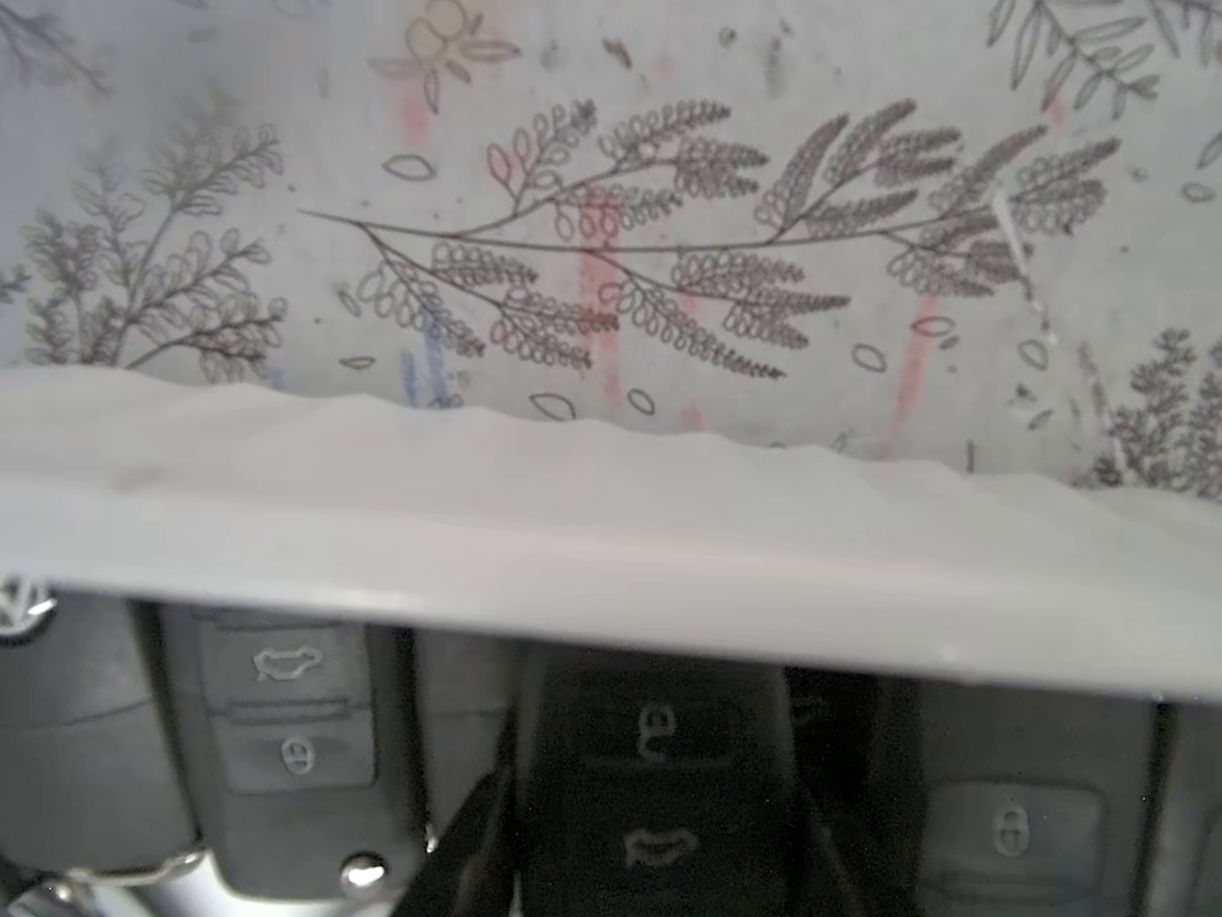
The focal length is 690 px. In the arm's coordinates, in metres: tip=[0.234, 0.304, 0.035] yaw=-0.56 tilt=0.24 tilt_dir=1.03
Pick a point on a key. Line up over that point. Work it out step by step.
Key: pixel (651, 826)
Where the gripper would land: (655, 812)
Error right in the image ≈ -0.001 m
Error up in the image ≈ 0.011 m (as if seen from straight overhead; perspective puts the point's pixel below the landing spot)
Image right, in the arm's axes = (cos(yaw), sin(yaw)) = (cos(-0.56), sin(-0.56)) = (0.847, -0.531)
Image up, in the arm's axes = (-sin(yaw), cos(yaw)) = (0.531, 0.847)
Move = error right × image right + error up × image up = -0.001 × (0.847, -0.531) + 0.011 × (0.531, 0.847) = (0.005, 0.010) m
New position = tip + move = (0.234, 0.304) + (0.005, 0.010) = (0.239, 0.314) m
Distance to move = √(0.005² + 0.010²) = 0.011 m
Lined up before the move (within 0.02 m)? 0.011 < 0.02, so yes
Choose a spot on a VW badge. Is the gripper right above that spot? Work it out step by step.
VW badge: pixel (2, 597)
Where the gripper would land: (655, 812)
Error right in the image ≈ -0.085 m
Error up in the image ≈ 0.029 m
Image right, in the arm's axes = (cos(yaw), sin(yaw)) = (cos(-0.56), sin(-0.56)) = (0.847, -0.531)
Image up, in the arm's axes = (-sin(yaw), cos(yaw)) = (0.531, 0.847)
Move = error right × image right + error up × image up = -0.085 × (0.847, -0.531) + 0.029 × (0.531, 0.847) = (-0.057, 0.070) m
New position = tip + move = (0.234, 0.304) + (-0.057, 0.070) = (0.177, 0.374) m
Distance to move = √((-0.057)² + 0.070²) = 0.090 m
Lined up (within 0.02 m)? 0.090 ≥ 0.02, so no
